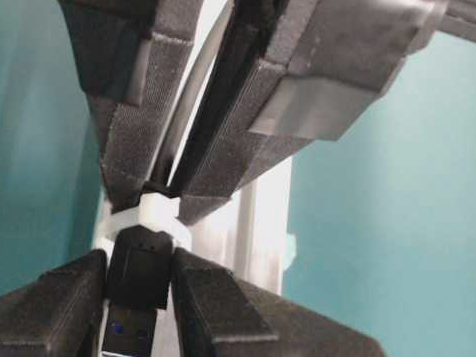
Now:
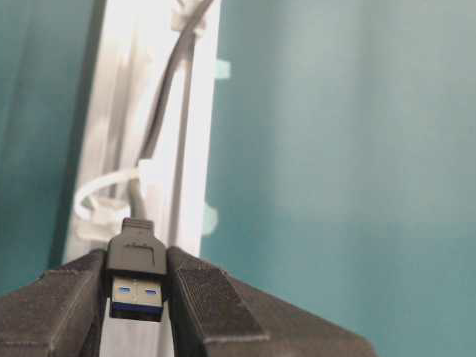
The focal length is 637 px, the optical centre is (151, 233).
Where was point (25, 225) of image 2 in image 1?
[24, 252]
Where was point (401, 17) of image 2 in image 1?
out of view
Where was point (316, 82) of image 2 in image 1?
[434, 52]
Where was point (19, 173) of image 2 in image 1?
[17, 175]
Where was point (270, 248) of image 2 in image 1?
[371, 293]
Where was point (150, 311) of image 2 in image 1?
moved
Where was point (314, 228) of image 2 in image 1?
[433, 265]
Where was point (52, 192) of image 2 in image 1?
[63, 204]
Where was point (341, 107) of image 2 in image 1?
[469, 89]
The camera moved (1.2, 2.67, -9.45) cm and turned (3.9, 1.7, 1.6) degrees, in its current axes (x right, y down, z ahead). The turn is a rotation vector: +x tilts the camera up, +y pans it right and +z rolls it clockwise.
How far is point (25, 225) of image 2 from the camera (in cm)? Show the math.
Same point in image 1: (24, 252)
Lens distortion: small
Corrected for the turn = (24, 252) rotated by (-3.9, -1.7, -1.6) degrees = (5, 300)
Parallax in y = 300 - 225 = 75 px
Pixels from centre = 300 - 233 = 67 px
Depth = (focal length · move down - pixels from centre · move ahead) / parallax = (637 · 2.67 - 67 · (-9.45)) / 75 = (1700.79 - (-633.15)) / 75 = 2333.94 / 75 = 31.1 cm
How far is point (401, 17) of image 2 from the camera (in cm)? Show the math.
Same point in image 1: out of view, so can't triangulate
Depth ≈ 38.1 cm
